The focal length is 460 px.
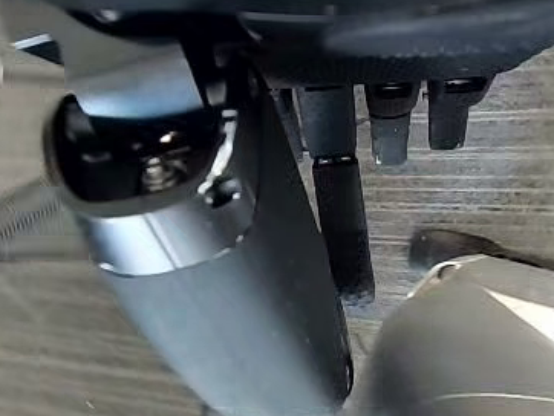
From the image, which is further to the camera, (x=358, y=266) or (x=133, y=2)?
(x=358, y=266)

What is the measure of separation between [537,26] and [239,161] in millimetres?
41

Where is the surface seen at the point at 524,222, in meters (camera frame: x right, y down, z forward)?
(0.313, 0.018, 0.554)

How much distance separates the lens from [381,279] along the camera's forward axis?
63.0 centimetres

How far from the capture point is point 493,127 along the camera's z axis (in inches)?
22.13

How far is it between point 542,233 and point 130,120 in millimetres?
598

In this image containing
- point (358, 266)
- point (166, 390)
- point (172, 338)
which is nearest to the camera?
point (172, 338)

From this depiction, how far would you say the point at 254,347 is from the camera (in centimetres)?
8.3

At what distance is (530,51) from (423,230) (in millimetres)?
565

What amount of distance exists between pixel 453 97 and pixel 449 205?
0.495 m

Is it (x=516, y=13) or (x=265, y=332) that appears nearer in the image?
(x=516, y=13)

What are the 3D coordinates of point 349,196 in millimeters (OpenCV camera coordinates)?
(26, -4, 160)

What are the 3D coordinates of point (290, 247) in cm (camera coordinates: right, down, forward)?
(0.2, 0.6, 7.7)

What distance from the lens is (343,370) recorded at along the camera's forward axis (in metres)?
0.112

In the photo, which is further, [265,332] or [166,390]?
[166,390]

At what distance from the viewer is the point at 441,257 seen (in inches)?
23.43

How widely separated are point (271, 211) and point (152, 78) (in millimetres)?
25

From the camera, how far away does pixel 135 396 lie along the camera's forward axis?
828 millimetres

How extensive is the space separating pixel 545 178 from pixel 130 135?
1.946ft

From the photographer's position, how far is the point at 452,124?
147 millimetres

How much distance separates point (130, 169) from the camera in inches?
2.55

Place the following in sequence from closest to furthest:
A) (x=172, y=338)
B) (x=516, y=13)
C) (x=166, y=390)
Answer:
1. (x=516, y=13)
2. (x=172, y=338)
3. (x=166, y=390)

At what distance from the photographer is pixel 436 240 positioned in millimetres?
596
